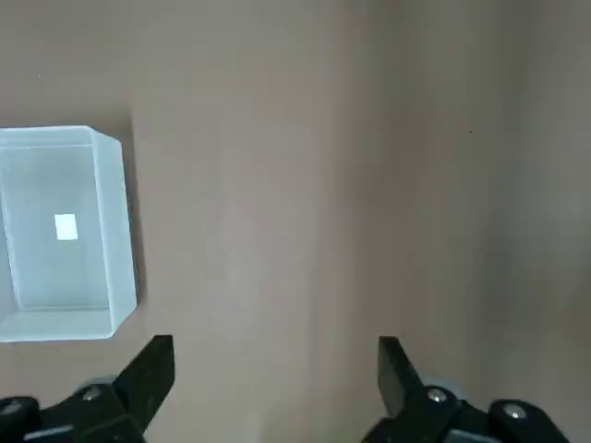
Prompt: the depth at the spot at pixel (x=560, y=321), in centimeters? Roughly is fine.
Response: about 64 cm

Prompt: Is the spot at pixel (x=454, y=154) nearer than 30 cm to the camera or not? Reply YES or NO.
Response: NO

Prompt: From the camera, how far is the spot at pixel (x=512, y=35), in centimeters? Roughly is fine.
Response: about 58 cm

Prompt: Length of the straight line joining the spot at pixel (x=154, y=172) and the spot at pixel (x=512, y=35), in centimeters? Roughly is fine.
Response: about 64 cm

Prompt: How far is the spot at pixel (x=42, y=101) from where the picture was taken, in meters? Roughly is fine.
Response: about 0.60 m

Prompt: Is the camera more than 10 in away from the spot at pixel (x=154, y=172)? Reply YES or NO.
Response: YES

